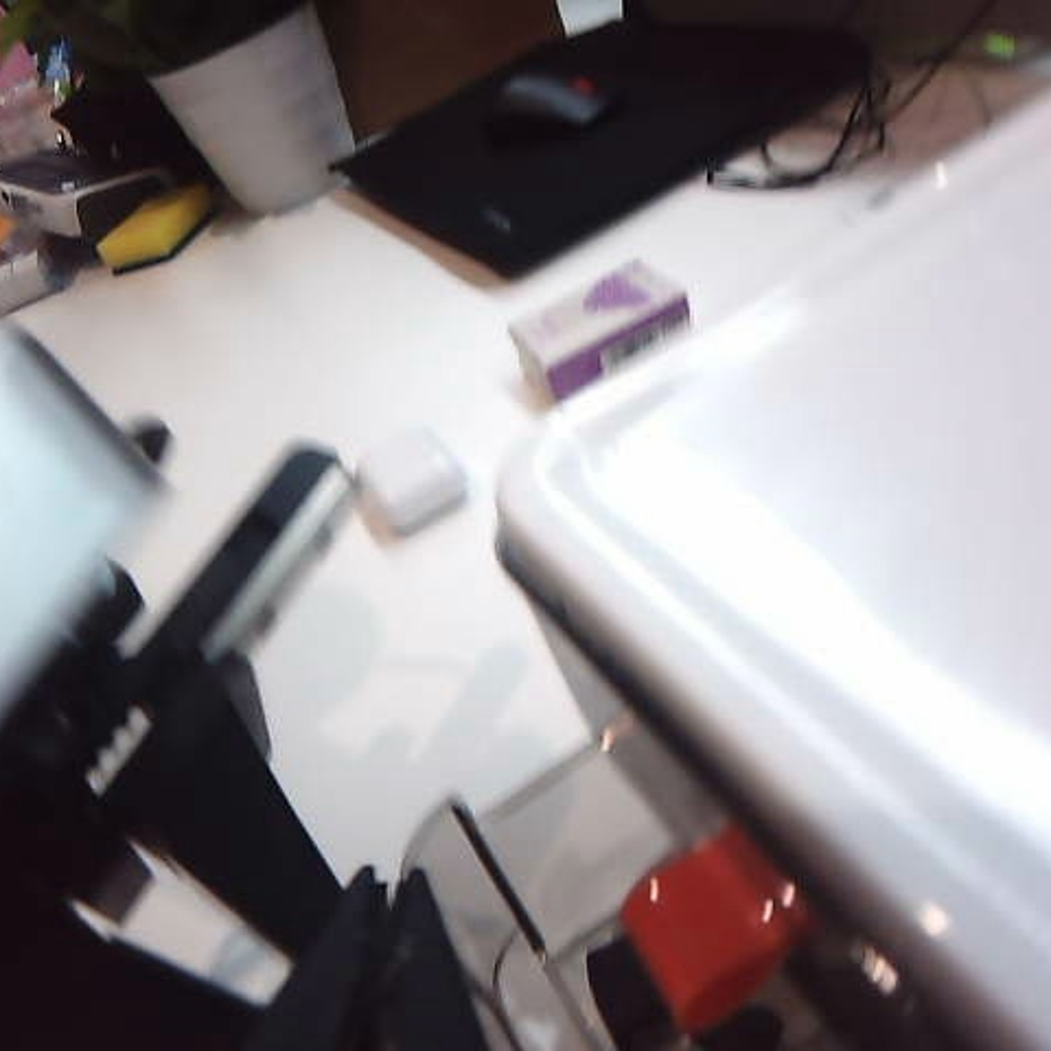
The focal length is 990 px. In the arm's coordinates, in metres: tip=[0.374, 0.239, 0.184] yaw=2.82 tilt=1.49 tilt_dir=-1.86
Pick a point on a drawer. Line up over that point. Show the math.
Drawer: pixel (914, 570)
Where the gripper would land: (420, 950)
Error right in the picture: about 0.058 m
Error up in the picture: about 0.032 m
Picture right, in the arm's axes = (cos(yaw), sin(yaw)) = (cos(2.82), sin(2.82)) = (-0.949, 0.316)
Picture up, in the arm's axes = (-sin(yaw), cos(yaw)) = (-0.316, -0.949)
Move = error right * picture right + error up * picture up = 0.058 * (-0.949, 0.316) + 0.032 * (-0.316, -0.949) = (-0.065, -0.012) m
Target = tip + move = (0.374, 0.239) + (-0.065, -0.012) = (0.309, 0.227) m
Length of the move = sqrt((-0.065)^2 + (-0.012)^2) = 0.066 m
Lined up already (within 0.02 m)? 0.066 >= 0.02, so no
